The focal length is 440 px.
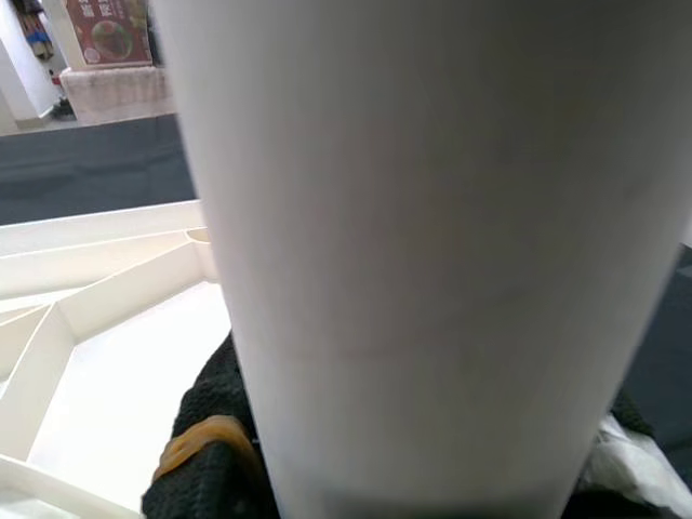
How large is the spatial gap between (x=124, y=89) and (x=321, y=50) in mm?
1018

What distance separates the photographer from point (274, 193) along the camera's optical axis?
1.70 inches

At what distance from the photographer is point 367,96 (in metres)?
0.037

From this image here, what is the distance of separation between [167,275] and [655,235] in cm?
30.2

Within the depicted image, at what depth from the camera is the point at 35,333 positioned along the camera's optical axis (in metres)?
0.232

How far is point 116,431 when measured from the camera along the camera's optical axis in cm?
20.8

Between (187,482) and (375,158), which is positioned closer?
(375,158)

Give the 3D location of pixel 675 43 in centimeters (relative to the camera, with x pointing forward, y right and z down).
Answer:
(3.7, 2.7, -1.7)

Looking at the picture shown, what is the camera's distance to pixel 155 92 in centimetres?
89.1

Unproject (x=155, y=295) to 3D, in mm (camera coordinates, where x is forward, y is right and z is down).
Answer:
(297, -130, 30)

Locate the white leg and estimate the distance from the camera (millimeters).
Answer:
(423, 248), 43 millimeters

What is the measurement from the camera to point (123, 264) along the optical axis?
1.048 feet

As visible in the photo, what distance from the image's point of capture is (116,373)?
0.791 ft

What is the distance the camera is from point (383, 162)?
39 mm

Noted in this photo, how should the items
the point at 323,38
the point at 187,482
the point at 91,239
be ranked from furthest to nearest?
the point at 91,239 > the point at 187,482 > the point at 323,38

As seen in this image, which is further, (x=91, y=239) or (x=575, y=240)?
(x=91, y=239)

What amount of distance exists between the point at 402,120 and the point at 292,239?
16 millimetres
